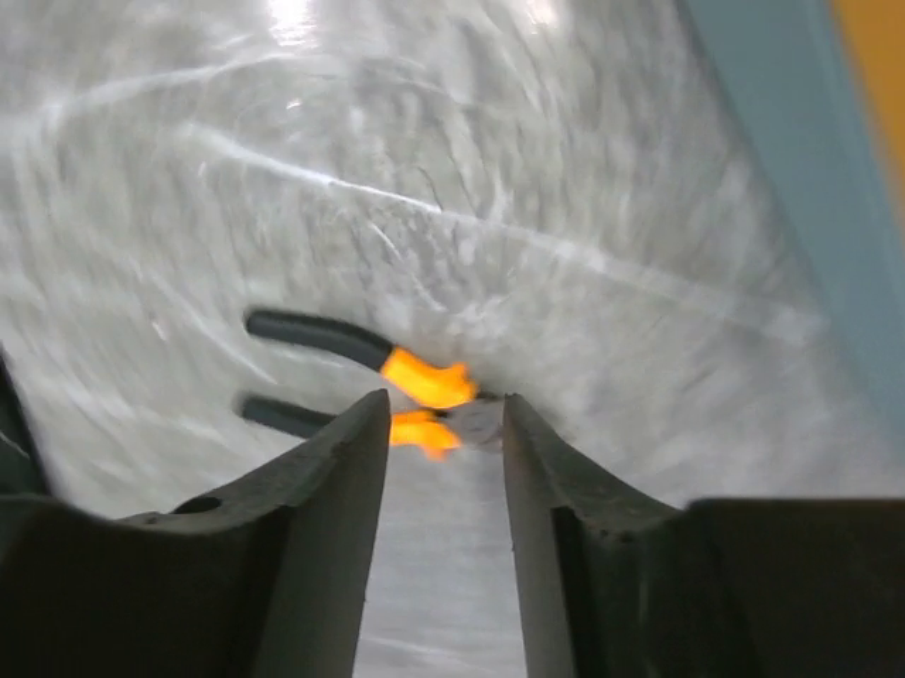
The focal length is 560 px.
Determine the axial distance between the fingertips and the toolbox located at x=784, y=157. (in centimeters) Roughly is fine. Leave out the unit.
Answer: 10
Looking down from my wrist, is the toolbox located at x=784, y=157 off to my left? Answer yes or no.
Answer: no
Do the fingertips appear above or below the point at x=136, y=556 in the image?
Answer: above
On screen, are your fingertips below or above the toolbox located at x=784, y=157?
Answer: below
